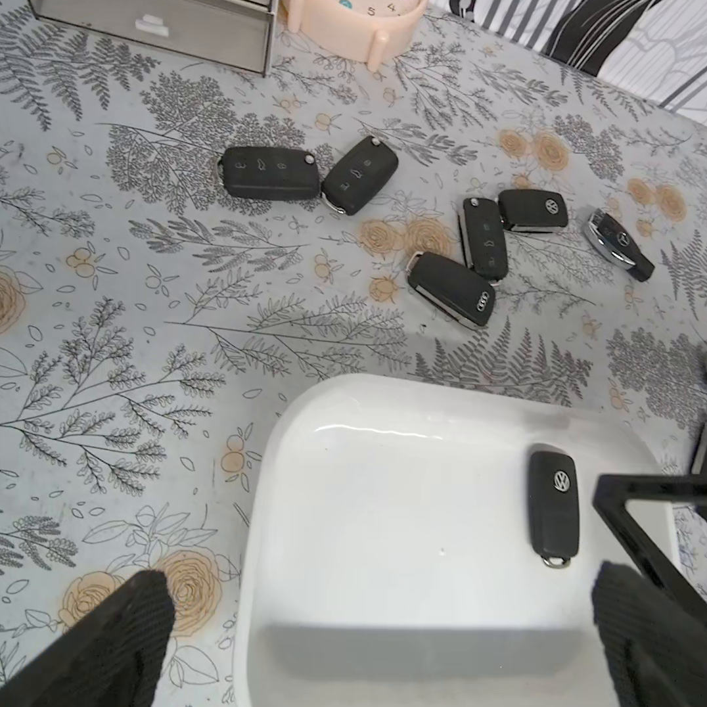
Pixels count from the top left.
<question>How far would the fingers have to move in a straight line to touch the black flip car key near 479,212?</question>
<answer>~30.5 centimeters</answer>
